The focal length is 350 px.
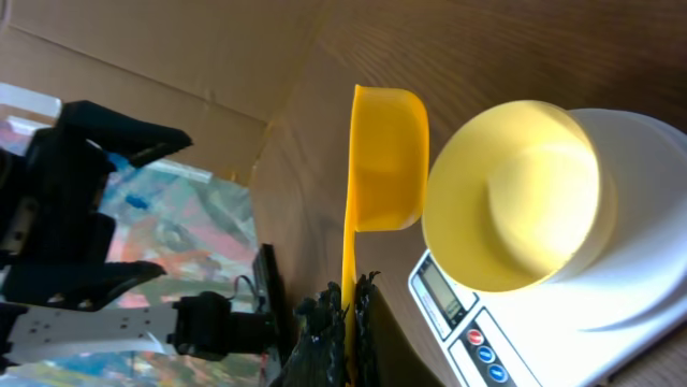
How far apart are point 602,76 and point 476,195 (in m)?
0.13

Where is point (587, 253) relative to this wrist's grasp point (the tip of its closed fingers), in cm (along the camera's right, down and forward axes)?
(12.8, -0.3, 8.3)

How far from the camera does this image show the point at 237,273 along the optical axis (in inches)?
49.71

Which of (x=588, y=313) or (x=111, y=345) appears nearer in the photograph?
(x=588, y=313)

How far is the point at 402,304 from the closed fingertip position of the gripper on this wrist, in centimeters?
29.6

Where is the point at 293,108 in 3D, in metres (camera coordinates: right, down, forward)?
(-0.115, -0.206, 0.861)

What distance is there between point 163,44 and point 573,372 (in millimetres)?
935

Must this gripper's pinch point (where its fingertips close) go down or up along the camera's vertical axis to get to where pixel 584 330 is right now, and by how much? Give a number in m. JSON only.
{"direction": "down", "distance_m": 0.047}

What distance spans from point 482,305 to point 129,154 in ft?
1.00

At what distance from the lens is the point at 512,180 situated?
244 millimetres

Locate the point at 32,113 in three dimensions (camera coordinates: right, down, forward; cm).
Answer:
(-73.4, -18.7, 82.4)

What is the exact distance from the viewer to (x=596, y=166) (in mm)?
165

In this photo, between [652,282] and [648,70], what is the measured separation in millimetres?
150

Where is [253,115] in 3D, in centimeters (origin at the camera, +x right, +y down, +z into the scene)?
(-23.7, -20.9, 95.5)

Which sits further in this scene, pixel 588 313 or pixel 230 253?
pixel 230 253

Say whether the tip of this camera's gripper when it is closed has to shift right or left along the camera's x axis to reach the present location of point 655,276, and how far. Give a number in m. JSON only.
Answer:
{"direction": "right", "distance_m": 0.158}

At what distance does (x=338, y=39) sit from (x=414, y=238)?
516 millimetres

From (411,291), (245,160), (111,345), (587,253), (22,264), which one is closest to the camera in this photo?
(587,253)

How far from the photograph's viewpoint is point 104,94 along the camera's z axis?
83.7 cm

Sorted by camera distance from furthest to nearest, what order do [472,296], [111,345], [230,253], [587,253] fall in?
1. [230,253]
2. [111,345]
3. [472,296]
4. [587,253]

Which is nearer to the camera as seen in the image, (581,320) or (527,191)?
(581,320)

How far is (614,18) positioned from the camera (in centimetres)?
26.2

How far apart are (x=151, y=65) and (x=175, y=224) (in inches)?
19.19

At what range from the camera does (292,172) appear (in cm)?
75.0

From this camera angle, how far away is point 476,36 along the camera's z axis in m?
0.38

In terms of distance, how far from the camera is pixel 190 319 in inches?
19.75

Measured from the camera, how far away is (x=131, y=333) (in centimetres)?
47.0
